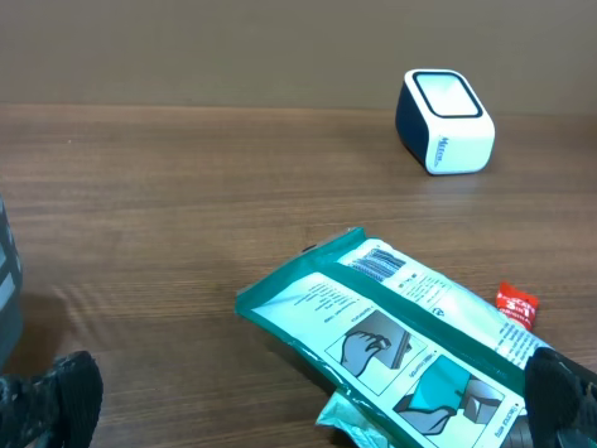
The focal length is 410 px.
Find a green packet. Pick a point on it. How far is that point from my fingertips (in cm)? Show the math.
Where the fingertips would meet: at (310, 373), depth ≈ 9.5 cm
Green packet: at (420, 353), depth ≈ 23.6 cm
Forward = object depth - fingertip depth = 23.6 - 9.5 = 14.1 cm
Right of the fingertips ≈ 6.2 cm
Down from the fingertips ≈ 3.9 cm
Total distance = √(forward² + right² + down²) = √(14.1² + 6.2² + 3.9²) = 15.9 cm
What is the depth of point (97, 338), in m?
0.28
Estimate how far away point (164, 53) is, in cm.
53.9
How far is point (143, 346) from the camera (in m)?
0.28
